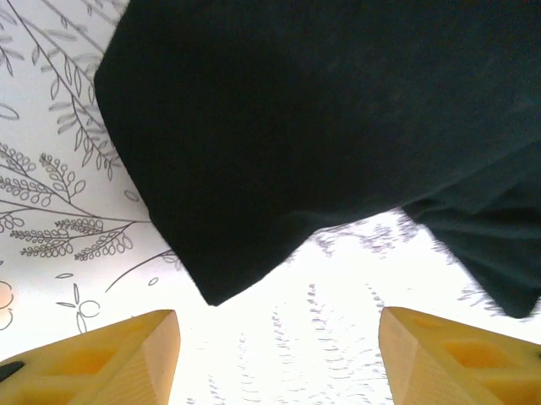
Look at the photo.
| pixel (200,242) depth | 12.5 cm. |
| true distance pixel (446,369) to pixel (57,81) | 13.8 cm. |
| range to pixel (446,369) | 6.0 cm. |
| closer to camera (pixel (314,385) vs pixel (57,81)) | Pixel (57,81). |
